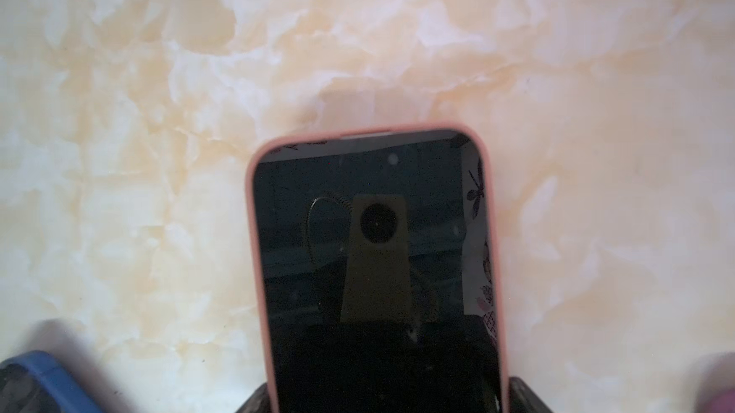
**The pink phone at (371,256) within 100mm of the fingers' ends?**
yes

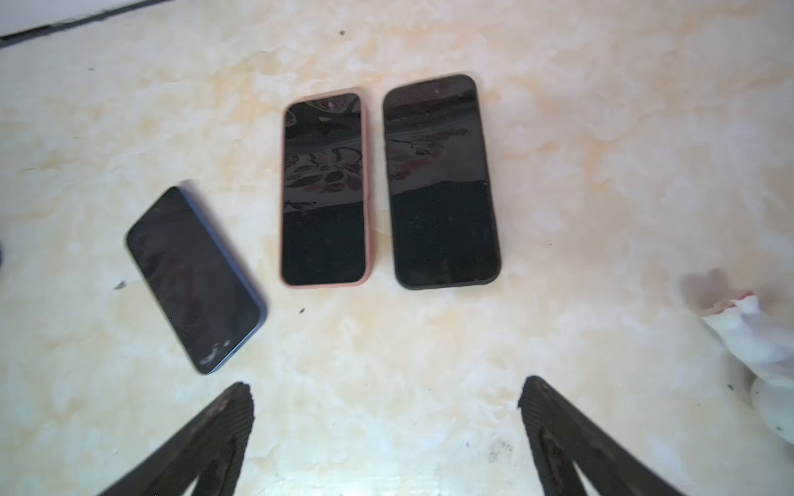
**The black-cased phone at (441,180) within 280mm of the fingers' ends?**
yes

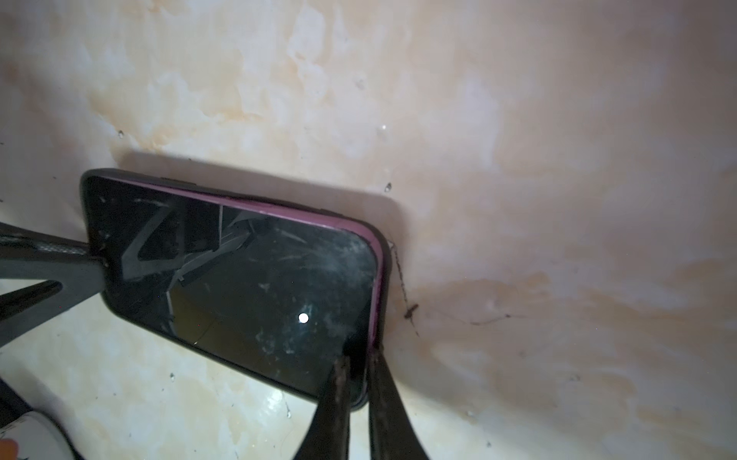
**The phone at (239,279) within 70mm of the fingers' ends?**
yes

